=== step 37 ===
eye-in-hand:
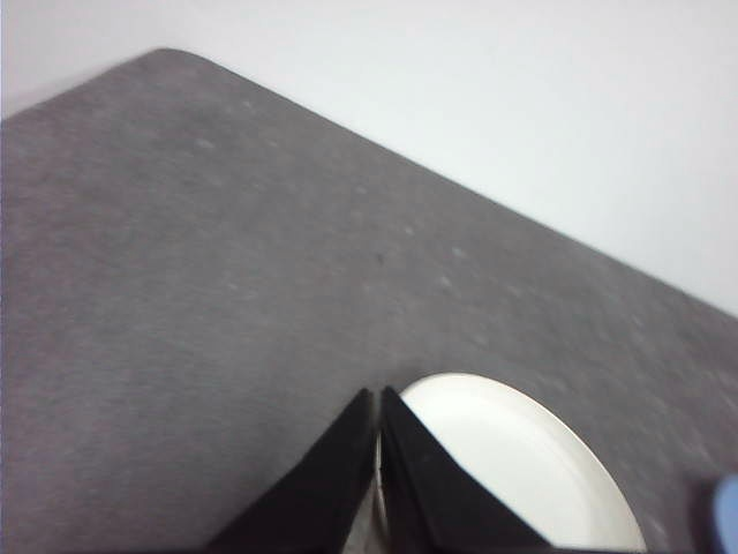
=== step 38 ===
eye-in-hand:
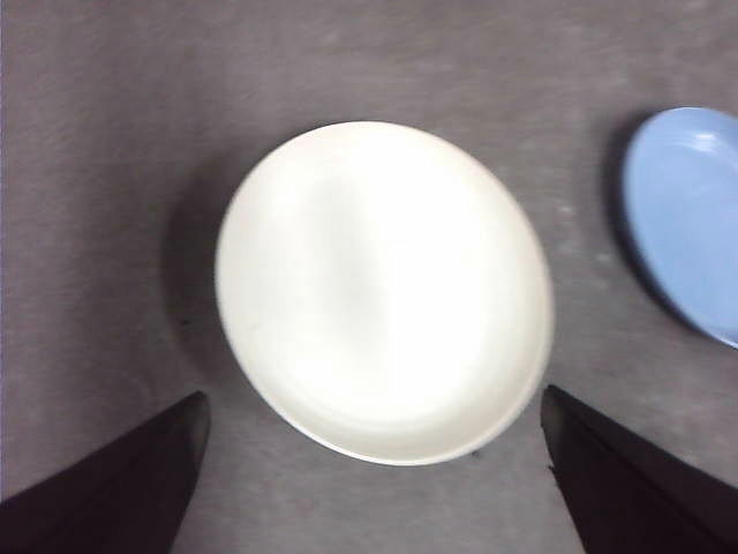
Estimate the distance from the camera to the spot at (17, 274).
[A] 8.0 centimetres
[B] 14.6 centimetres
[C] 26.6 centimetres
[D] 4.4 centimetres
[C]

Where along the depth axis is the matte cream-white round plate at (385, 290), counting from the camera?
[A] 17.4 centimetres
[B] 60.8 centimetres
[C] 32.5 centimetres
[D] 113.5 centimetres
[C]

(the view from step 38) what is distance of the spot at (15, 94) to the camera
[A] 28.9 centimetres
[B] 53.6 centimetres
[A]

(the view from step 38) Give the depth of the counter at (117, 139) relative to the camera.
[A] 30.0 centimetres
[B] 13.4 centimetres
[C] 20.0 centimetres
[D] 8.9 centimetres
[A]

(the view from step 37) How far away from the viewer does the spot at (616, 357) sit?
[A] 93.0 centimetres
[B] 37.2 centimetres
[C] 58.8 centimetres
[C]

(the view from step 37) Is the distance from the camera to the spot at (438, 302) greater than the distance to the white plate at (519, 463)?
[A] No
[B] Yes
[B]

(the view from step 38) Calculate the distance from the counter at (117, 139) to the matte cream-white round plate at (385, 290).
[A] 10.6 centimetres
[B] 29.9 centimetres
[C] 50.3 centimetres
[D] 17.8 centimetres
[D]

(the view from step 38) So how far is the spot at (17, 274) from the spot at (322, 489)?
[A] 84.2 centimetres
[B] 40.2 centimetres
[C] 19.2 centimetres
[C]

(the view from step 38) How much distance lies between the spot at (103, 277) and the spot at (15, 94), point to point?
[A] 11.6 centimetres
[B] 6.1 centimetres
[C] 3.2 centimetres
[A]

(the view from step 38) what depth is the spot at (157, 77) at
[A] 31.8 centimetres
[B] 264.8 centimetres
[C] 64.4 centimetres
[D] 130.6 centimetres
[A]

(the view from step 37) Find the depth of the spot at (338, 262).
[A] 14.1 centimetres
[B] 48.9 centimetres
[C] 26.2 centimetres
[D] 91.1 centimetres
[B]

